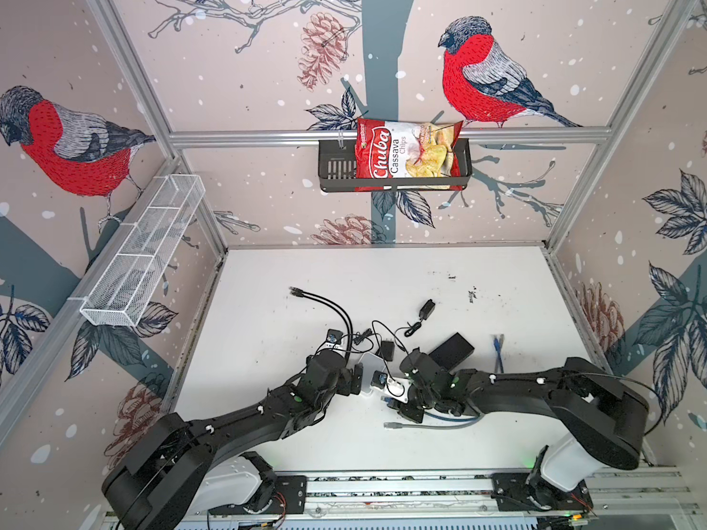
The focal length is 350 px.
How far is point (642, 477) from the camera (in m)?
0.778
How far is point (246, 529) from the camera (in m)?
0.713
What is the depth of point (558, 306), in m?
1.089
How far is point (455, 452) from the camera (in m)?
0.809
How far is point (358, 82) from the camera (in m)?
0.892
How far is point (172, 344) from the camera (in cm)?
99.2
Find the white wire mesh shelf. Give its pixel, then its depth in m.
(118, 296), 0.714 m
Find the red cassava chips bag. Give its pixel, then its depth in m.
(384, 149), 0.905 m
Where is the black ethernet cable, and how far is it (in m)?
(295, 291), 1.110 m
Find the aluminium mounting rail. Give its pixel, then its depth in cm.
(450, 499), 74.1 cm
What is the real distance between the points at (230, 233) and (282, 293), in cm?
33.9
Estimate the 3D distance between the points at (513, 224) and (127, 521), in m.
1.245
